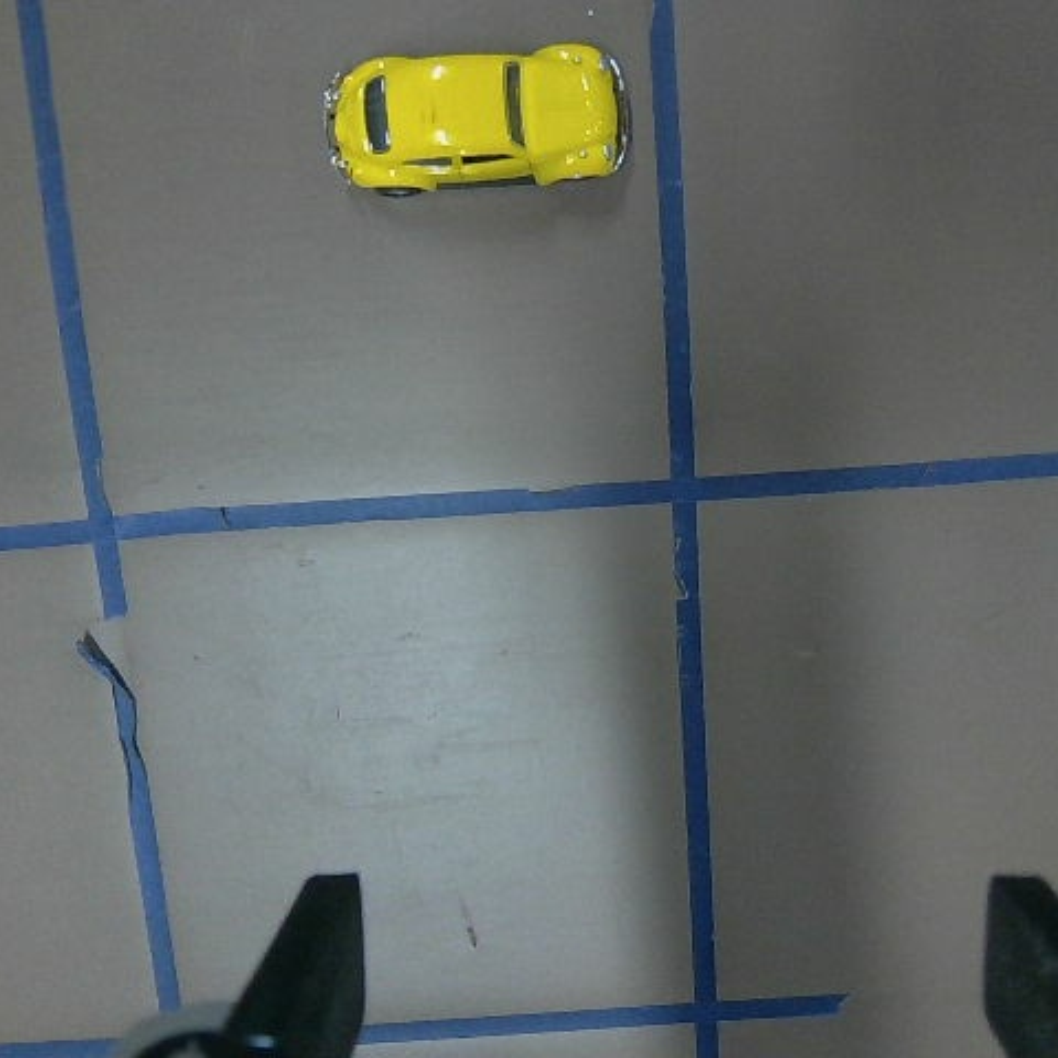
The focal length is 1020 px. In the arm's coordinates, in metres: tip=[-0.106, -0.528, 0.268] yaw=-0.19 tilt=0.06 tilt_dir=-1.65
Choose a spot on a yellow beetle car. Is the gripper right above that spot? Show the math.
Yellow beetle car: pixel (413, 126)
Going straight down, the gripper lands at: (613, 565)
Offset right in the image ≈ -0.075 m
Offset up in the image ≈ 0.171 m
Image right, in the arm's axes = (cos(yaw), sin(yaw)) = (cos(-0.19), sin(-0.19)) = (0.982, -0.189)
Image up, in the arm's axes = (-sin(yaw), cos(yaw)) = (0.189, 0.982)
Move = offset right × image right + offset up × image up = -0.075 × (0.982, -0.189) + 0.171 × (0.189, 0.982) = (-0.041, 0.182) m
Target = tip + move = (-0.106, -0.528) + (-0.041, 0.182) = (-0.147, -0.346) m
Distance to move = √((-0.041)² + 0.182²) = 0.187 m
Lined up (within 0.02 m)? 0.187 ≥ 0.02, so no
